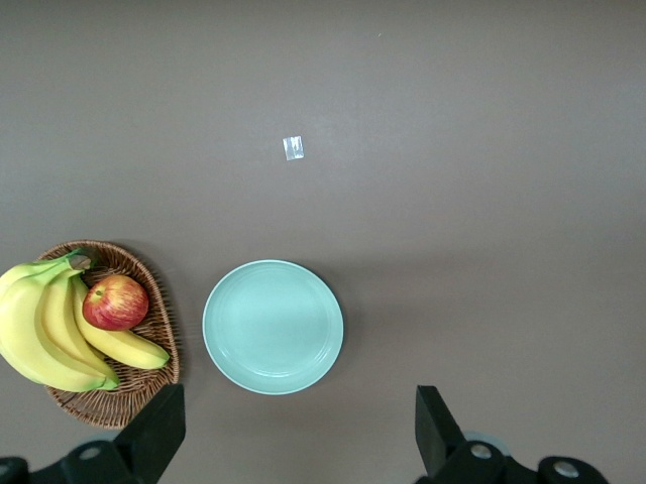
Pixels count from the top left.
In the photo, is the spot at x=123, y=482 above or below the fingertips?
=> below
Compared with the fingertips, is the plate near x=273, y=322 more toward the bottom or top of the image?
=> top
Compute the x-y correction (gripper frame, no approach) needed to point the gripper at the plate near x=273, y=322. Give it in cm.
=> left: 6.8cm; down: 8.3cm
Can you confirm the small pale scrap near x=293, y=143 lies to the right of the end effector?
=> no
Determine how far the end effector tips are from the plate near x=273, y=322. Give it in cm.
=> 41.3cm
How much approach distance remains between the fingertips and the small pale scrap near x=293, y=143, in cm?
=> 38.7cm
